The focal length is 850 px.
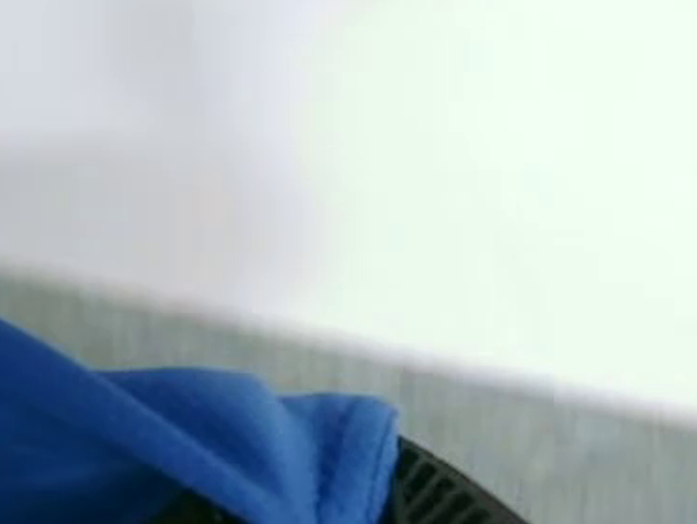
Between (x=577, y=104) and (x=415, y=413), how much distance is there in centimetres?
13.8

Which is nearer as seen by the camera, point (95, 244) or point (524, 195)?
point (524, 195)

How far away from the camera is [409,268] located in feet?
1.192

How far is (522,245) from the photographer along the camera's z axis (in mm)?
341

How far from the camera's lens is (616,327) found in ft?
1.161

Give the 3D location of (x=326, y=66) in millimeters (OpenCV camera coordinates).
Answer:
(-8, -73, 321)

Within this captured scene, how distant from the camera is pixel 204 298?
39.1 cm

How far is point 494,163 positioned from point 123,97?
152 millimetres

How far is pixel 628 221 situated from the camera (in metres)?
0.324

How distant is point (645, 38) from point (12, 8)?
0.783ft

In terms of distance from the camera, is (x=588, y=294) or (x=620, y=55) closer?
(x=620, y=55)

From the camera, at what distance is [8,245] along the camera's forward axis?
411mm

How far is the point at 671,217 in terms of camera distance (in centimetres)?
31.8

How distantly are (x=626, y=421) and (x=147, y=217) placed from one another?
22.5 cm

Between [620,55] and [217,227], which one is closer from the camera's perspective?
[620,55]

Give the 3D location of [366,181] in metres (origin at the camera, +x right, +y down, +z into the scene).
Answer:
(0.007, -0.032, 0.346)

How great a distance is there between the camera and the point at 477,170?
1.074ft
